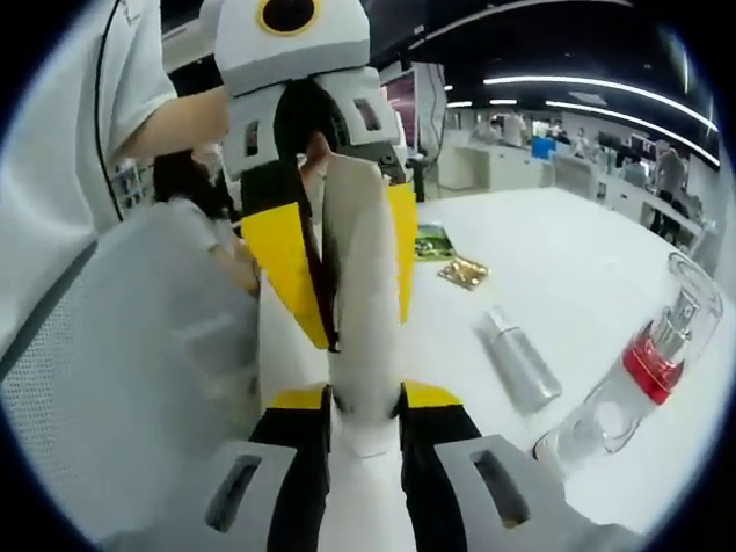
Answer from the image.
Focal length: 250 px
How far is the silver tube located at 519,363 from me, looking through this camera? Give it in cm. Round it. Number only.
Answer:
17
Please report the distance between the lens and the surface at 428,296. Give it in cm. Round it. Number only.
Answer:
31
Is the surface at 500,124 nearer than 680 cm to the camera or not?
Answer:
Yep
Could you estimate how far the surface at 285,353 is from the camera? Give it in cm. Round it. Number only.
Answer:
25
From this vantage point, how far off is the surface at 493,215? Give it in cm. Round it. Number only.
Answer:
54
